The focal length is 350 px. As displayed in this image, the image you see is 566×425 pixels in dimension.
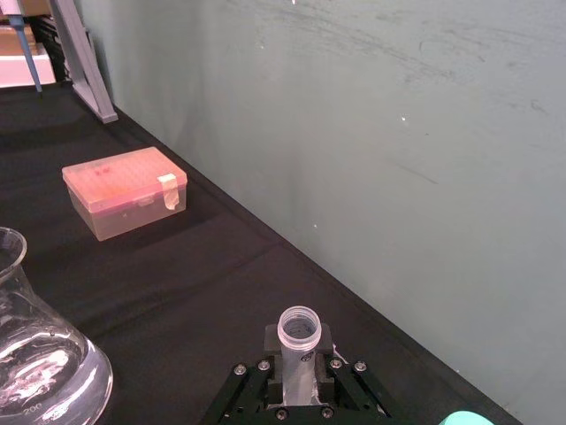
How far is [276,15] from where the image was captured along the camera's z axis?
2.472 ft

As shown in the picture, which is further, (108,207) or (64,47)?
(64,47)

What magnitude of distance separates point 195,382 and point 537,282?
1.890ft

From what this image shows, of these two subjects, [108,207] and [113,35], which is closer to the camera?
[108,207]

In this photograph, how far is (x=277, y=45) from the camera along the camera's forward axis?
0.782 meters

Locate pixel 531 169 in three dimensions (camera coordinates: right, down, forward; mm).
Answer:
(378, -66, 521)

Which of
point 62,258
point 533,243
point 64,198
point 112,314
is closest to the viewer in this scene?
point 112,314

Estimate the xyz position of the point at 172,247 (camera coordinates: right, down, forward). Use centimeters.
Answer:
(-12.5, 3.9, 39.8)

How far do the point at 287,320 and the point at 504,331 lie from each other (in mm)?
678

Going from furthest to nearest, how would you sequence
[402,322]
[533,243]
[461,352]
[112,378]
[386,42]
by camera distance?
[402,322] > [461,352] > [386,42] > [533,243] > [112,378]

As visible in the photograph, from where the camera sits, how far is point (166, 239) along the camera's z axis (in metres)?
0.407

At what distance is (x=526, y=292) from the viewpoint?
1.948 ft

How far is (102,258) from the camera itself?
1.223 ft

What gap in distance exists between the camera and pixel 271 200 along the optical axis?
39.81 inches

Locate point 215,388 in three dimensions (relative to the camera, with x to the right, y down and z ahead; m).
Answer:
(-0.054, 0.144, 0.284)

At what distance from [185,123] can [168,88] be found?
132 mm

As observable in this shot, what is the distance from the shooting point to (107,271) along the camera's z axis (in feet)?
1.183

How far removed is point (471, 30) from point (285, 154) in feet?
1.595

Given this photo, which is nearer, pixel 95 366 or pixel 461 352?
pixel 95 366

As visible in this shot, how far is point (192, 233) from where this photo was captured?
1.379ft

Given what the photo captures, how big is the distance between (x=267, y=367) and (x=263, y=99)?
2.684 ft

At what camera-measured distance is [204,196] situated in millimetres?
475

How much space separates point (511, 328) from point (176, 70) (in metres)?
1.124
